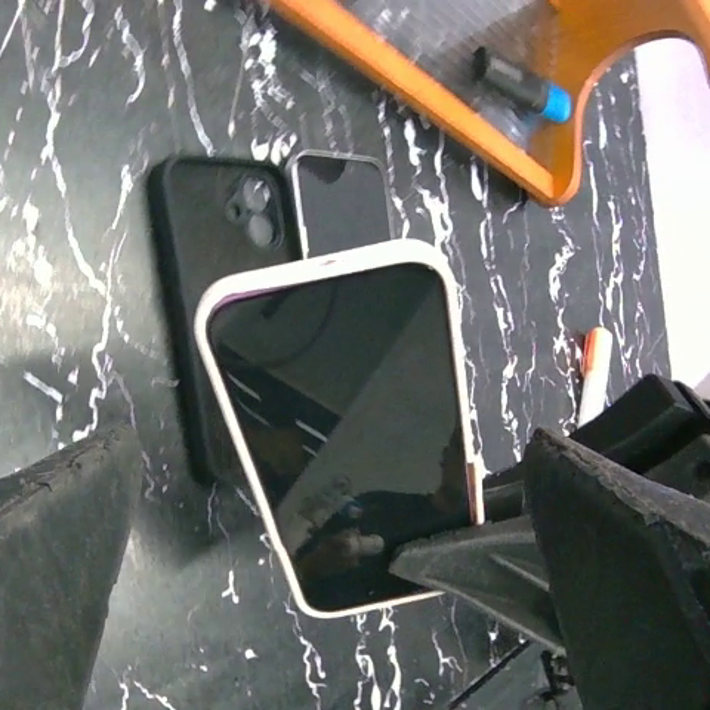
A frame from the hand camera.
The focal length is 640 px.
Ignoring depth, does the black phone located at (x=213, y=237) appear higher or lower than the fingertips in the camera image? higher
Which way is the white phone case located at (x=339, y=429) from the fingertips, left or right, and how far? 0.2 centimeters right
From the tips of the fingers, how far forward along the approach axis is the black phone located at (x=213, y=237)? approx. 15.4 centimeters
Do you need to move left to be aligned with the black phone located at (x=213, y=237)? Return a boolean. true
